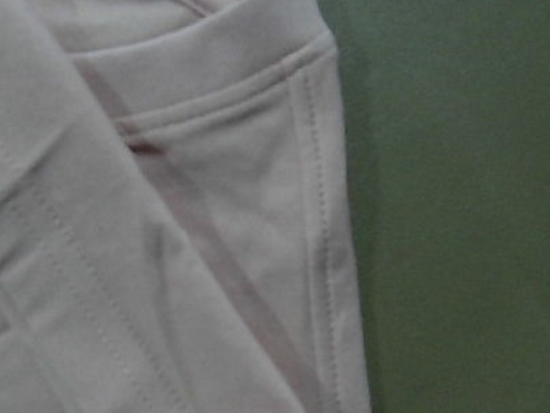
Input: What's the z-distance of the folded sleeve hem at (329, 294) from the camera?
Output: 5.9 in.
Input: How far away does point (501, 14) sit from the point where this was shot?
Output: 6.0 in.
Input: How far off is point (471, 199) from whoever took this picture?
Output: 6.0 in.
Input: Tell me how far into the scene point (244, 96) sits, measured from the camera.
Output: 5.9 in.
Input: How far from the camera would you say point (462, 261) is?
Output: 6.0 in.
